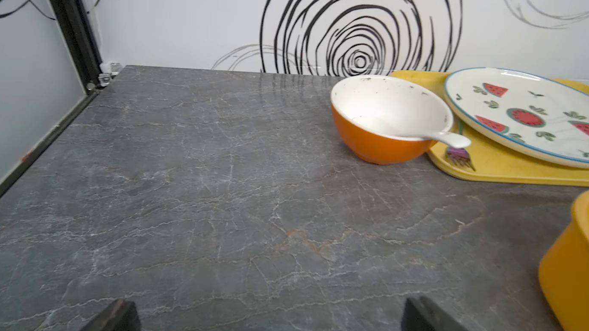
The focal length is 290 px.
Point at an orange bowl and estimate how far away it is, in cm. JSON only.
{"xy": [381, 106], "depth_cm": 33.7}
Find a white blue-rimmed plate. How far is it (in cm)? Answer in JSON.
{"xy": [532, 114], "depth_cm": 37.1}
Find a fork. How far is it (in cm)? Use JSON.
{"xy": [458, 156], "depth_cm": 30.6}
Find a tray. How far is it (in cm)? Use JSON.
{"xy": [500, 165], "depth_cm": 30.7}
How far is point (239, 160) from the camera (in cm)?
30.4
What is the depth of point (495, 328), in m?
0.190
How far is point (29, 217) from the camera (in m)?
0.243
